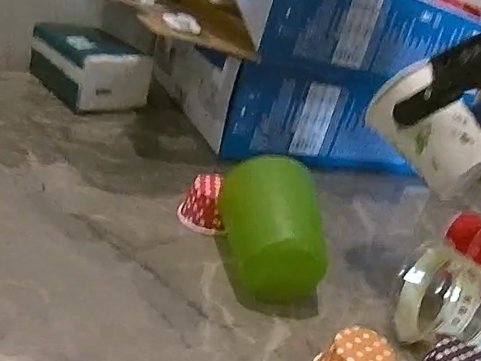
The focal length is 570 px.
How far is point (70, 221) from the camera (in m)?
0.399
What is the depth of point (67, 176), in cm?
45.1
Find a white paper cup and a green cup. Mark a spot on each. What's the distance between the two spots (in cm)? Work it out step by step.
White paper cup: pixel (446, 149), depth ≈ 34.5 cm
Green cup: pixel (266, 201), depth ≈ 37.0 cm
Gap across the image ≈ 11.9 cm
Depth gap = 37.0 - 34.5 = 2.5 cm
Distance = sqrt(gap across the image^2 + depth gap^2) = sqrt(11.9^2 + 2.5^2) = 12.2 cm
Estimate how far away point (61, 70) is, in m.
0.570
